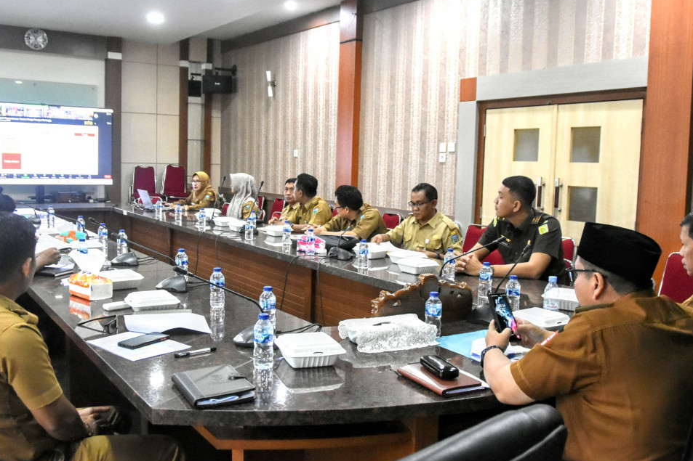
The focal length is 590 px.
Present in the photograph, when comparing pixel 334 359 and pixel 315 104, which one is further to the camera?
pixel 315 104

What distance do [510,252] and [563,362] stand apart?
212 cm

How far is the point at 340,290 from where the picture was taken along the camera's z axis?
3488 millimetres

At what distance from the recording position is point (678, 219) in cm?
389

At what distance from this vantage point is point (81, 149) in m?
8.14

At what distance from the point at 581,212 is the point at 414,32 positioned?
2.57 metres

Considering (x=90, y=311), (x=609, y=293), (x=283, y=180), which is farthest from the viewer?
(x=283, y=180)

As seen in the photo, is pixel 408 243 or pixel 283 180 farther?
pixel 283 180

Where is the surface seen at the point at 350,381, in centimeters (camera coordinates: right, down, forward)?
(1, 40, 159)

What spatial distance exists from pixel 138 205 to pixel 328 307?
4.24 metres

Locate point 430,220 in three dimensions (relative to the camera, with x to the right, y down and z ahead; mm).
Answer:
(575, -71, 4041)

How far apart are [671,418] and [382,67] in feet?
18.0

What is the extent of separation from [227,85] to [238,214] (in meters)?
3.63

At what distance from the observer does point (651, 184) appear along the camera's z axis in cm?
402

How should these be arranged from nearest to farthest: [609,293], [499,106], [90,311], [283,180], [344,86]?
[609,293] → [90,311] → [499,106] → [344,86] → [283,180]

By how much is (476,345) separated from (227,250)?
3209 millimetres

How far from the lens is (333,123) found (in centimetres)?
713

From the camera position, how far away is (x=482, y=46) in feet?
17.4

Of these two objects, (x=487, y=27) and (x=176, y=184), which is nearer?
(x=487, y=27)

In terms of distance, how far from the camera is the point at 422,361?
1.68m

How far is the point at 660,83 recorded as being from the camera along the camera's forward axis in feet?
13.0

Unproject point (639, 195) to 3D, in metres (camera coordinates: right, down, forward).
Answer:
(2.09, -0.25, 4.19)

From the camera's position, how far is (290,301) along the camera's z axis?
155 inches
